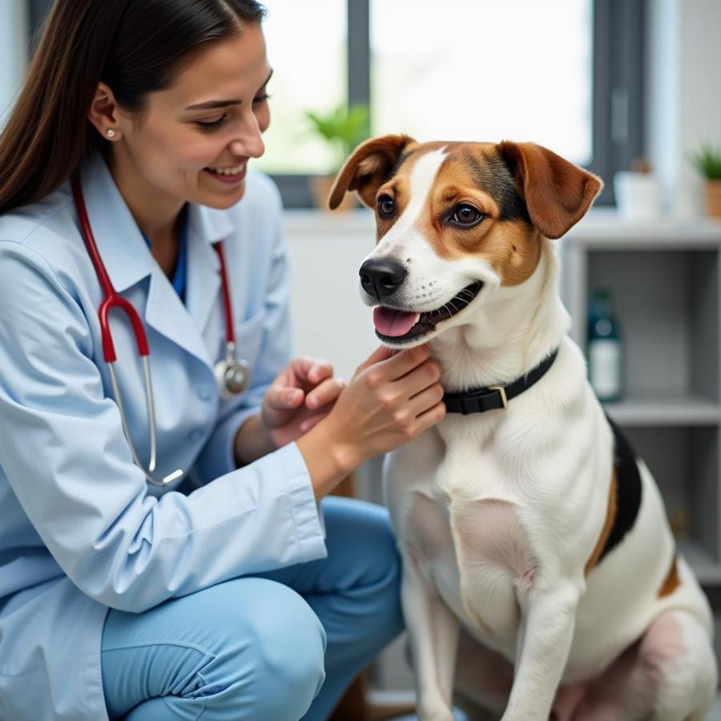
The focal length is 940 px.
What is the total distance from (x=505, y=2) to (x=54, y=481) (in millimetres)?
2124

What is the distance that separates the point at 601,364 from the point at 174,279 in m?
1.21

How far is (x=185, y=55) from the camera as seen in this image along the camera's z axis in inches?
50.4

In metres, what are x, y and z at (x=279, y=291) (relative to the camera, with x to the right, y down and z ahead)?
(-0.15, -0.13, 1.72)

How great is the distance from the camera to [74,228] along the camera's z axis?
1354 millimetres

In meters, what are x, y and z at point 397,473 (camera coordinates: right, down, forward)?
(0.05, 0.17, 1.38)

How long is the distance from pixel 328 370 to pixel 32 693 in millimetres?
616

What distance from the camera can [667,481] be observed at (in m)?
2.65

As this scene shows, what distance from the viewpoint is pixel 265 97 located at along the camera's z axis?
147cm

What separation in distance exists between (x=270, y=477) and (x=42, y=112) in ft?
1.97

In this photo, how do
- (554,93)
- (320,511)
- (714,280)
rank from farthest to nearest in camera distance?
(554,93) → (714,280) → (320,511)

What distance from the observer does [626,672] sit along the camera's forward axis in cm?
151

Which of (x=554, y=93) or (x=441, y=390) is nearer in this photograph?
(x=441, y=390)

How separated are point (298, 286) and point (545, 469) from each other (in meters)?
1.38

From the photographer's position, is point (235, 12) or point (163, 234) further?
point (163, 234)

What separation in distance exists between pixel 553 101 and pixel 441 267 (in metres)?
1.84

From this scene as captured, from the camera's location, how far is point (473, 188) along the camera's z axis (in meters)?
1.25

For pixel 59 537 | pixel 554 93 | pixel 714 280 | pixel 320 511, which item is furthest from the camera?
pixel 554 93

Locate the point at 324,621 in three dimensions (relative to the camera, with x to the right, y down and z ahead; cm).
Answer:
(-6, 44, 158)

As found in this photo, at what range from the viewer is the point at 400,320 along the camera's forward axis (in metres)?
1.21

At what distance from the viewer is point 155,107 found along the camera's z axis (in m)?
1.32

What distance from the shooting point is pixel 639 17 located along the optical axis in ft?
9.02
